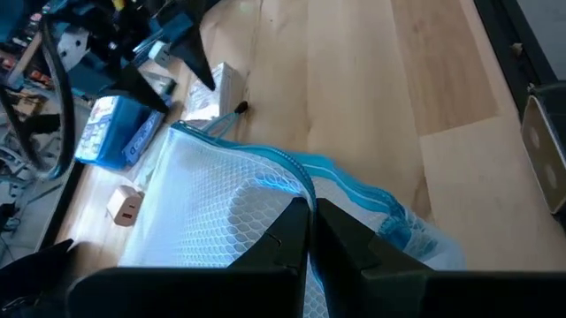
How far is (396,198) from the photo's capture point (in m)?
0.181

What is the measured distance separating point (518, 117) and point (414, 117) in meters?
0.056

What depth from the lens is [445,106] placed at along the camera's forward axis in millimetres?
185

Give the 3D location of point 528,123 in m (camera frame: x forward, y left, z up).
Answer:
(0.126, -0.108, 0.017)

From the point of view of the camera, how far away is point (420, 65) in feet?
0.682

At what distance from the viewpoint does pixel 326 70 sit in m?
0.268

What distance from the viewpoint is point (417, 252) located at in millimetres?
149

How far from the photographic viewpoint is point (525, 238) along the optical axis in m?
0.135

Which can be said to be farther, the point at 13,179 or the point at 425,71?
the point at 13,179

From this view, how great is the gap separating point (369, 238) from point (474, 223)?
0.368ft

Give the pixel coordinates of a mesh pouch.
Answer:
[221,212]

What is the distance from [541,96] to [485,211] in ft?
0.216

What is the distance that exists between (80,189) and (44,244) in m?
0.117

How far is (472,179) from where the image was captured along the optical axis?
158mm

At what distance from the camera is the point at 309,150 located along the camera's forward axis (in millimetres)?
242

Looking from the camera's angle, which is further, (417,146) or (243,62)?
(243,62)

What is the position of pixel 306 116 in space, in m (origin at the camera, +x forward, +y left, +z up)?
(0.261, -0.019, 0.041)

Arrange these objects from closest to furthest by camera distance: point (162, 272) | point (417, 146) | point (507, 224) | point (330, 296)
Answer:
point (162, 272) < point (330, 296) < point (507, 224) < point (417, 146)
